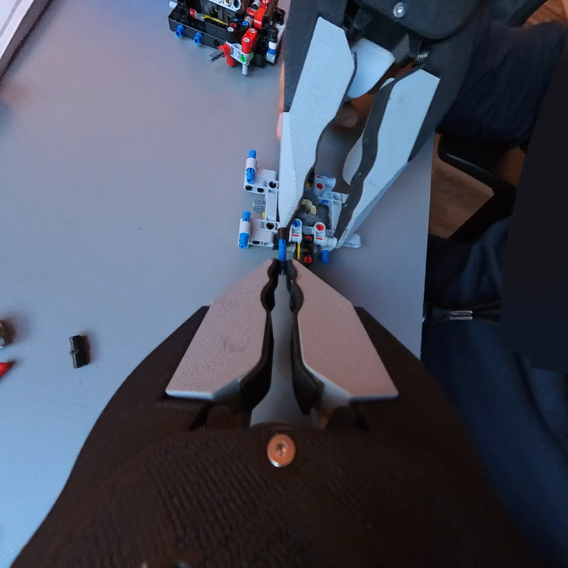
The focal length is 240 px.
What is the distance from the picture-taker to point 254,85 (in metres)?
0.22

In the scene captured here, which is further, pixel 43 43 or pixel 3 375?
pixel 43 43

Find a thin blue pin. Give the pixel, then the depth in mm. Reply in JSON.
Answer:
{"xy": [282, 249], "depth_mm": 149}

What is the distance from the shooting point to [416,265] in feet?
0.67

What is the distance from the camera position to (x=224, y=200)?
0.576ft

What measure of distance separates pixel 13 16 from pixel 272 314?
0.919 feet

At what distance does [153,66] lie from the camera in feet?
0.64

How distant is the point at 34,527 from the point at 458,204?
1.71 m

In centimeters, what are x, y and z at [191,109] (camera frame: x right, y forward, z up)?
(-7.5, 19.3, 14.2)

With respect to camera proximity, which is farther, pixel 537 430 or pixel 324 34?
pixel 537 430

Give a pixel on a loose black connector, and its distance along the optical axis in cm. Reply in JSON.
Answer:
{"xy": [79, 351], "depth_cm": 12.2}

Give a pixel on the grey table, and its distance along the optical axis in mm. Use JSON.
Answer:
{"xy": [123, 184], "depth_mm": 159}

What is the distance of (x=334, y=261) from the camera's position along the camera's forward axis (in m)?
0.18

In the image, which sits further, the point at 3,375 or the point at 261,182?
the point at 261,182

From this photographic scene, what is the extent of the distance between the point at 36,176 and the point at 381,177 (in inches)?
8.26

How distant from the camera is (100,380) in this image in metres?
0.12

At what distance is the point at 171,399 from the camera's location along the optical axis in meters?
0.06

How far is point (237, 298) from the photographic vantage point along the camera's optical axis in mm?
99

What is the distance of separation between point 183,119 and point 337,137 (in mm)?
136

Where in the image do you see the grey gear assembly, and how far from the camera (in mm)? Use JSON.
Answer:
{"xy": [310, 227], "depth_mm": 161}

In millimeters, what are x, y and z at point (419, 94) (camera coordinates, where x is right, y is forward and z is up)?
(73, 127, 101)
